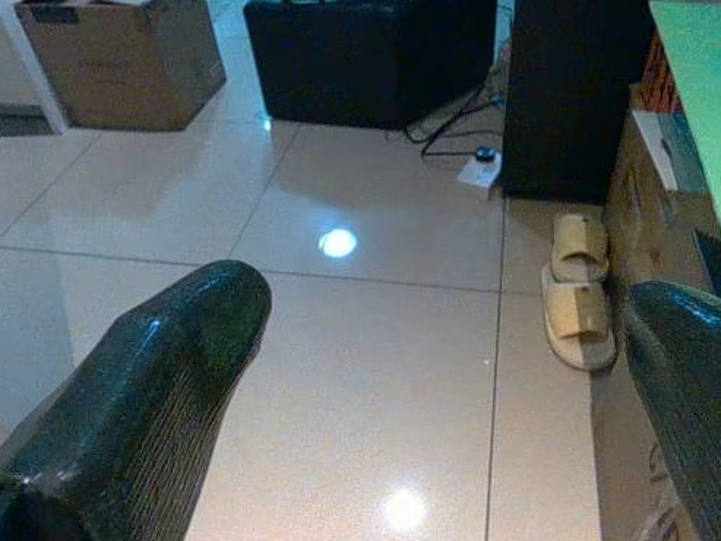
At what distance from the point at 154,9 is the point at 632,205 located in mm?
1018

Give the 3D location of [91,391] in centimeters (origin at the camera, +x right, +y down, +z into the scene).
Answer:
(-3.0, 1.3, 6.7)

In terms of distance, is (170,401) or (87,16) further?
(87,16)

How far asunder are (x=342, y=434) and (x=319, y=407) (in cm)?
5.7

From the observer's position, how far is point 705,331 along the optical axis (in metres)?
0.083

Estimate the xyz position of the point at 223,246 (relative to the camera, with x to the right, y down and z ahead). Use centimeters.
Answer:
(-25.8, -4.5, 112.8)

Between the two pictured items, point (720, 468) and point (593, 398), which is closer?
point (720, 468)

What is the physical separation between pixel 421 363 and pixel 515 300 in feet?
0.648

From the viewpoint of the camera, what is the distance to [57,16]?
1.236 metres

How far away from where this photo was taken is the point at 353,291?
103.1 cm

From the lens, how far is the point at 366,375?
0.922 m

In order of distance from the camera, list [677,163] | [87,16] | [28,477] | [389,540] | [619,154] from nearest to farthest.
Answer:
[28,477] < [677,163] < [389,540] < [619,154] < [87,16]

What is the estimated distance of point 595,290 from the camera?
0.925 m

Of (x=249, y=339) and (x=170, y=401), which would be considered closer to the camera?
(x=170, y=401)

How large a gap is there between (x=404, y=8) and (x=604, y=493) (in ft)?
3.057

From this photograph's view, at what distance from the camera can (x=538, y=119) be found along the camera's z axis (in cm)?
99.4

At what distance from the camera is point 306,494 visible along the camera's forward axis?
816mm

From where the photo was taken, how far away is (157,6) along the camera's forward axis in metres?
1.235

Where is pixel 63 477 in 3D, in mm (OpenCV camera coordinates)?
(-29, 20, 60)

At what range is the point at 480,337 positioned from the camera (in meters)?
0.947

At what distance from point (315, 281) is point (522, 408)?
0.412 metres

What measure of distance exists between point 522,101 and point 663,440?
96.7 centimetres

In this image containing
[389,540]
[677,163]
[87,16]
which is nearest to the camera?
[677,163]
